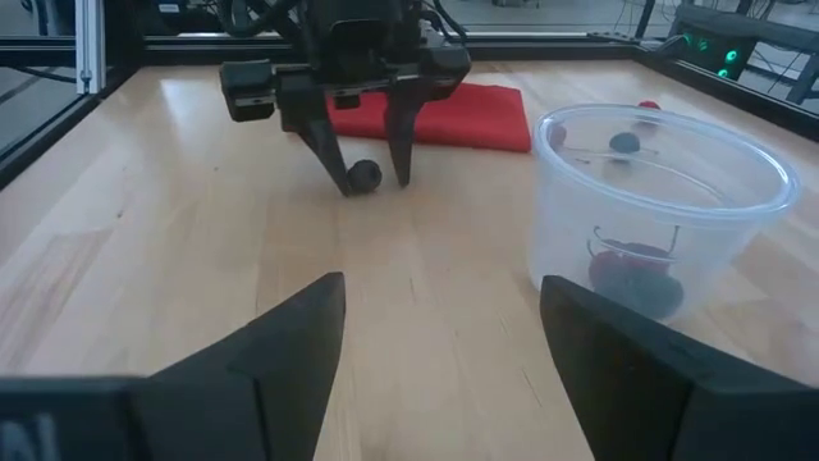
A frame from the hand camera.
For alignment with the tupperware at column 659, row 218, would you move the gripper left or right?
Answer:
right
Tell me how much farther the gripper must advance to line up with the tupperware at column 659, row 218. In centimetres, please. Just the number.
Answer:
5.5
